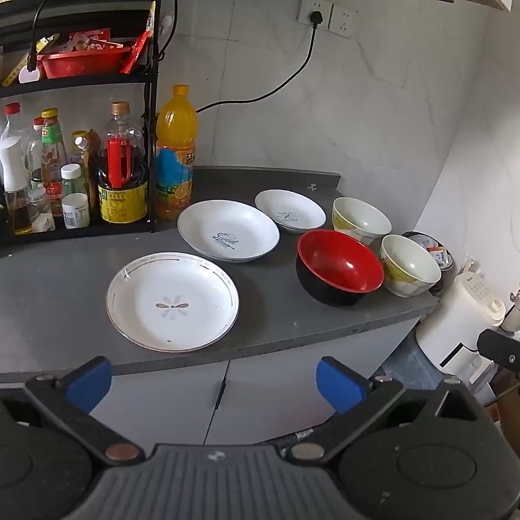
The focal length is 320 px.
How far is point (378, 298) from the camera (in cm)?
58.7
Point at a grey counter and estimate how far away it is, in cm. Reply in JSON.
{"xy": [49, 298], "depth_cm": 48.2}
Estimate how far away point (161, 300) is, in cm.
49.5
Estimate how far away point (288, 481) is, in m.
0.050
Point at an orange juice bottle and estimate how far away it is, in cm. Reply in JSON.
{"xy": [176, 153], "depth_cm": 56.7}
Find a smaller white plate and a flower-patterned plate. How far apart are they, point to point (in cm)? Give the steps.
Smaller white plate: at (290, 211), depth ≈ 75.6 cm
Flower-patterned plate: at (173, 302), depth ≈ 49.6 cm
Gap across the image ≈ 32.2 cm
Depth gap = 75.6 − 49.6 = 26.0 cm
Total distance = √(gap across the image² + depth gap²) = √(32.2² + 26.0²) = 41.4 cm
